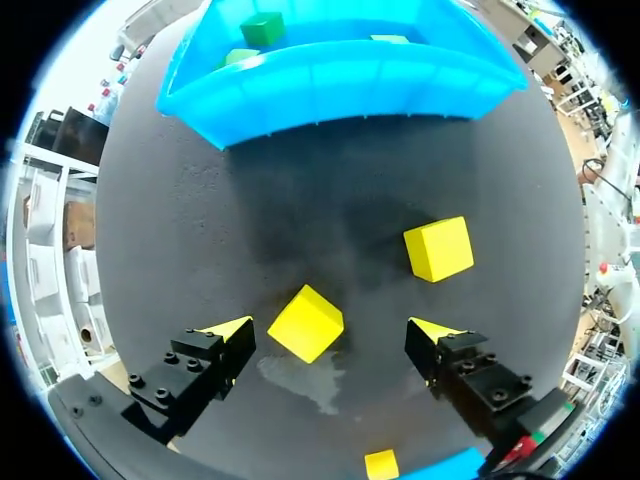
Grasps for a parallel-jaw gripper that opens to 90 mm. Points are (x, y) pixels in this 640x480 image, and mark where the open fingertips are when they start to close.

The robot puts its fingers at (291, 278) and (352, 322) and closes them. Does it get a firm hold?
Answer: Yes

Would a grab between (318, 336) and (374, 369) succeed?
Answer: No

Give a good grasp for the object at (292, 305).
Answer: [[275, 290], [340, 341]]

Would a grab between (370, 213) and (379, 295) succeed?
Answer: No

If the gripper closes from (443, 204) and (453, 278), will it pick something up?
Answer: Yes

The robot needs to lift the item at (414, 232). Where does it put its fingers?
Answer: [[420, 205], [440, 287]]

